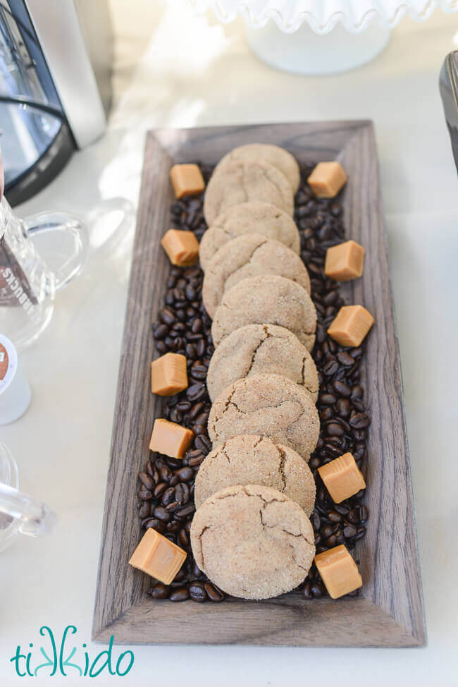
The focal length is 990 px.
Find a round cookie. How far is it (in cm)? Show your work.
Position in the image: (252, 541)
Endpoints: (193, 518), (310, 565)
Apparent size = √((310 - 193)² + (565 - 518)²) = 126 px
True size ≈ 7.0 cm
Distance from the camera = focal length · true size / apparent size = 990 · 7.0 / 126 = 55.0 cm
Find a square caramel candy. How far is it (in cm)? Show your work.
Position in the image: (158, 556)
Endpoints: (139, 543), (177, 571)
Apparent size = √((177 - 139)² + (571 - 543)²) = 47 px
True size ≈ 2.8 cm
Distance from the camera = focal length · true size / apparent size = 990 · 2.8 / 47 = 59.0 cm
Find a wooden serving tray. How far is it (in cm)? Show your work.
Position in the image: (385, 434)
Endpoints: (262, 128), (269, 642)
Apparent size = √((269 - 262)² + (642 - 128)²) = 514 px
True size ≈ 31.1 cm
Distance from the camera = focal length · true size / apparent size = 990 · 31.1 / 514 = 59.9 cm
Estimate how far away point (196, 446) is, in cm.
61.3
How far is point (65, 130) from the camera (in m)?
0.77
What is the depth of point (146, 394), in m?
0.64
